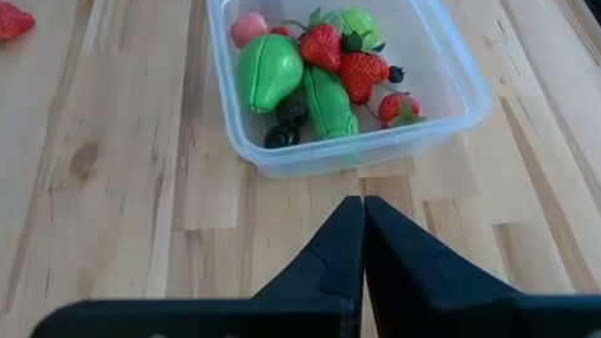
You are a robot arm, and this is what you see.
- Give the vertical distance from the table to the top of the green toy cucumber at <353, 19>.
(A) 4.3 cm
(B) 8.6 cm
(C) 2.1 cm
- A
